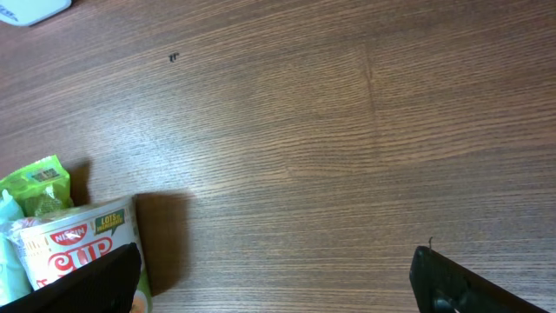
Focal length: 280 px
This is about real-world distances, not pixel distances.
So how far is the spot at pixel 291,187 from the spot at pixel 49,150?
Close to 272 mm.
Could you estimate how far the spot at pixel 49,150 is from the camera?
Estimated at 307 mm.
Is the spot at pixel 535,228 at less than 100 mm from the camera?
no
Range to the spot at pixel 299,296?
Close to 238 mm.
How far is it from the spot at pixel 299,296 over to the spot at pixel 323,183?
Somewhere around 98 mm.
